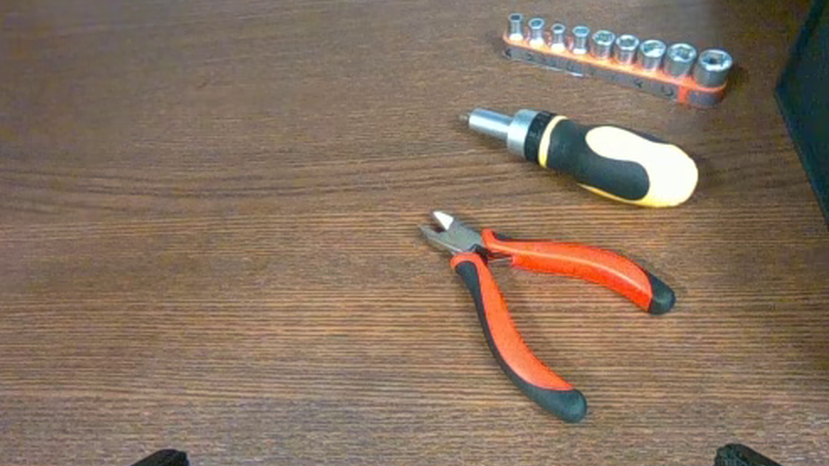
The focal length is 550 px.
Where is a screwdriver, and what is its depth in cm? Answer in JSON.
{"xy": [619, 162], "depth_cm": 22.7}
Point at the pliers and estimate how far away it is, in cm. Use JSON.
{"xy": [594, 264], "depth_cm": 22.0}
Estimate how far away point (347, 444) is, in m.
0.20
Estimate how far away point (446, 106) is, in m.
0.30
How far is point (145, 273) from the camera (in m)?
0.26
